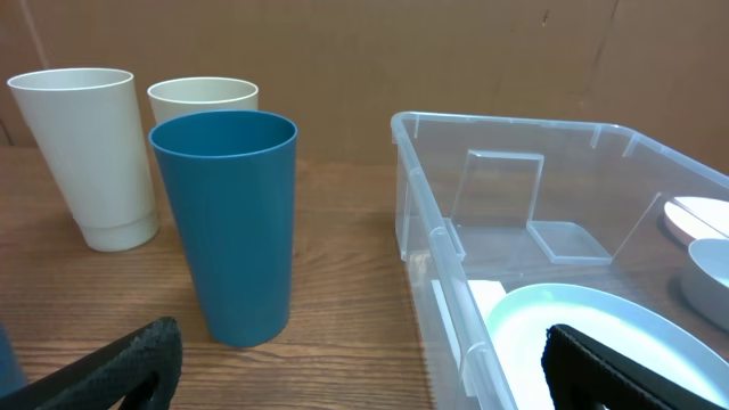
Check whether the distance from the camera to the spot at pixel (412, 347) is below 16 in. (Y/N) Y
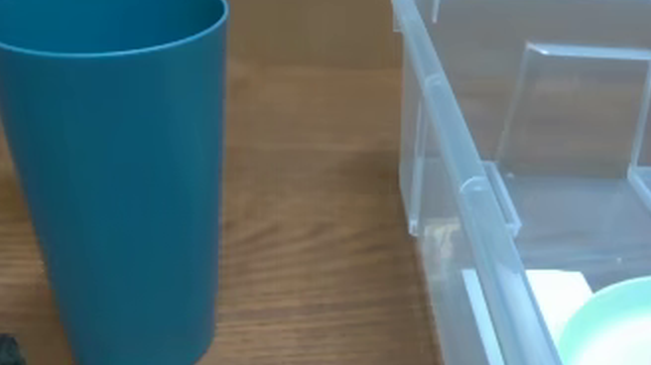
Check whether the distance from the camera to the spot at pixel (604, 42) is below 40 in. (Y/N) Y
